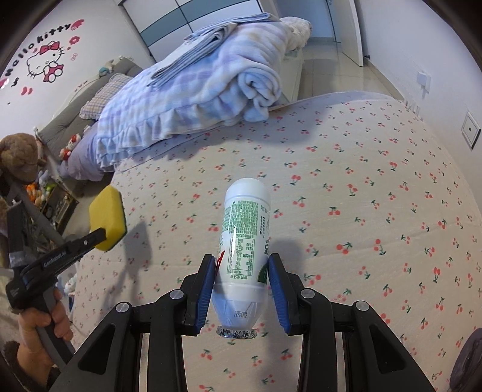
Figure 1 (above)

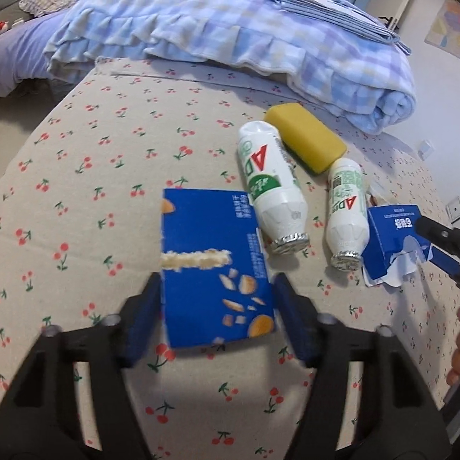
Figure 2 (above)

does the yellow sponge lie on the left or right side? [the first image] left
